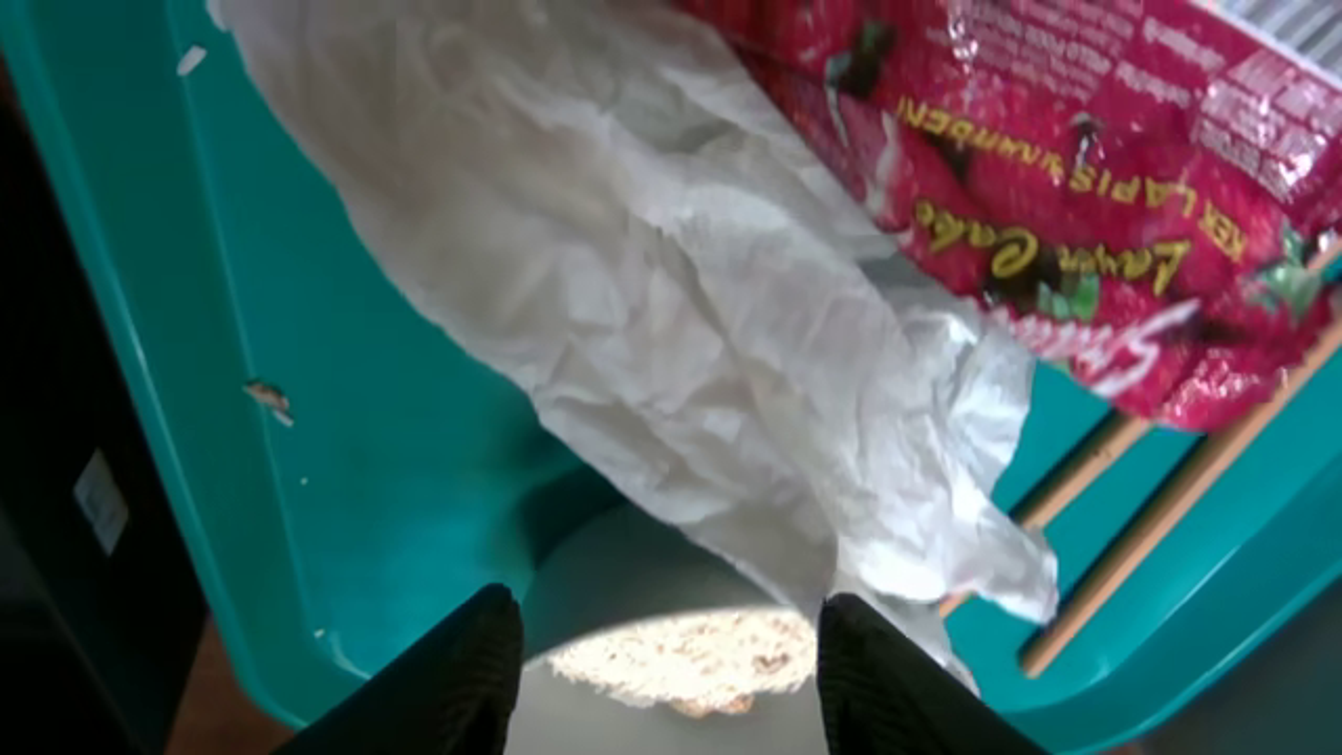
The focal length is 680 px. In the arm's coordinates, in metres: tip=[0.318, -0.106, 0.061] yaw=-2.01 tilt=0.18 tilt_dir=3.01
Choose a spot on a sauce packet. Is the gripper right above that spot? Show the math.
Sauce packet: pixel (1091, 189)
Going straight down, the gripper lands at: (660, 479)
Error right in the picture ≈ 0.053 m
Error up in the picture ≈ 0.054 m
Picture right, in the arm's axes = (cos(yaw), sin(yaw)) = (cos(-2.01), sin(-2.01)) = (-0.425, -0.905)
Picture up, in the arm's axes = (-sin(yaw), cos(yaw)) = (0.905, -0.425)
Move = error right × picture right + error up × picture up = 0.053 × (-0.425, -0.905) + 0.054 × (0.905, -0.425) = (0.026, -0.071) m
Goal = tip + move = (0.318, -0.106) + (0.026, -0.071) = (0.344, -0.177) m
Distance to move = √(0.026² + (-0.071)²) = 0.076 m
Lined up (within 0.02 m)? 0.076 ≥ 0.02, so no
